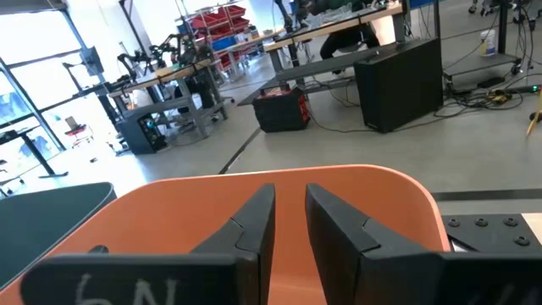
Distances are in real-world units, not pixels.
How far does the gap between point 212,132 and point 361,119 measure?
1.745 m

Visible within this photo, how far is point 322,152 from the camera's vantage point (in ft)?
7.243

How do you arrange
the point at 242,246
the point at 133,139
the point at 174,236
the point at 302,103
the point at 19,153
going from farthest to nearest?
the point at 19,153
the point at 133,139
the point at 302,103
the point at 174,236
the point at 242,246

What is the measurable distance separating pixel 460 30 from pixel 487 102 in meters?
1.888

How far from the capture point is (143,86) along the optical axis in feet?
9.715

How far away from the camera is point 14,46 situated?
157.88 inches

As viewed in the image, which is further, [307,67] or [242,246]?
[307,67]

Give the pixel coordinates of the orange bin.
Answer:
(356, 195)

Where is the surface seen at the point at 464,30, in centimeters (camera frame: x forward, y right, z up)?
(339.0, 240.2, 150.5)

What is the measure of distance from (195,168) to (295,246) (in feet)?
8.190

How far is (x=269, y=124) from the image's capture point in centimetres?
276.0

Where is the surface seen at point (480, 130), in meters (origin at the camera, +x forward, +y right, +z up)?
(1.815, 1.391, 0.139)

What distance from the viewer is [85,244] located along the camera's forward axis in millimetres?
243

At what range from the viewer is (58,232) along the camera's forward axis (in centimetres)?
40.8

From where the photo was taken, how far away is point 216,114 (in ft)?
12.710

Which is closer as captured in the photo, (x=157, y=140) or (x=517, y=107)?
(x=517, y=107)

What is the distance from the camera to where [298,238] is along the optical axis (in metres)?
0.227

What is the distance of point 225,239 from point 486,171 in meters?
1.848
